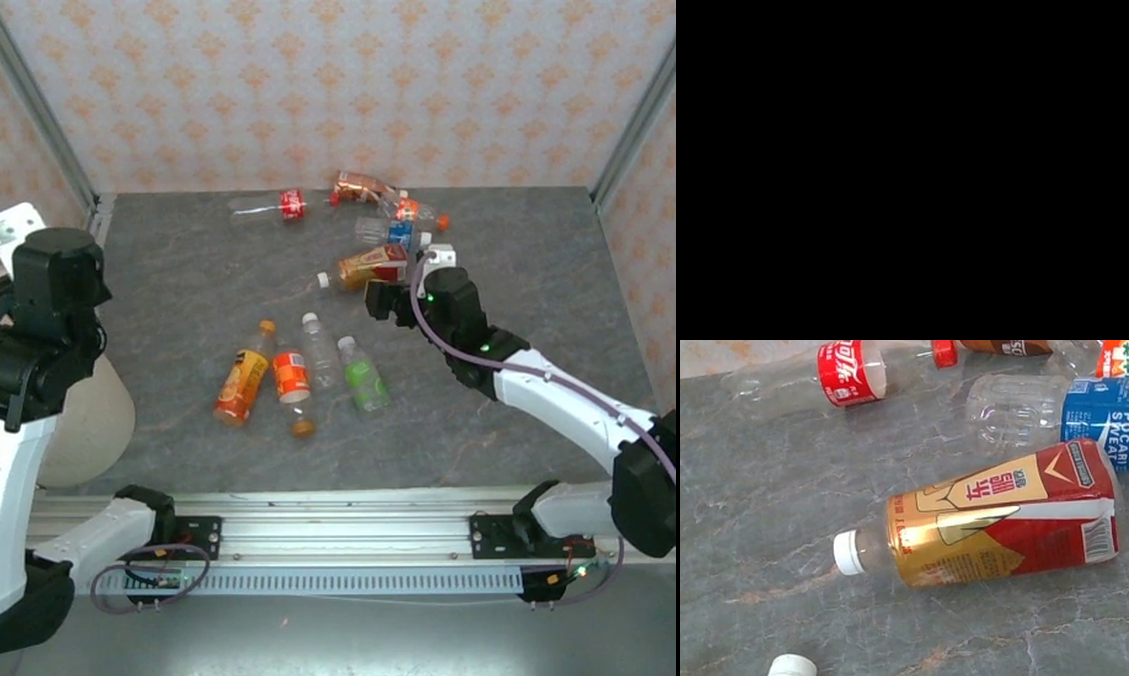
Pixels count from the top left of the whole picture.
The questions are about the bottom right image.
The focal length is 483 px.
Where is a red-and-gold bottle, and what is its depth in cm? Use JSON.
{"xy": [1007, 517], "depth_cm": 27.9}
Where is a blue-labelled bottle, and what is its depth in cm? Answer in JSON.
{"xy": [1100, 419], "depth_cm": 30.6}
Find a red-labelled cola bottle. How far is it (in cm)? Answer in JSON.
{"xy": [847, 368], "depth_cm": 44.3}
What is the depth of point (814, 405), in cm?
49.7
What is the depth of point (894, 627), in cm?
32.9
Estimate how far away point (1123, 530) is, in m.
0.320
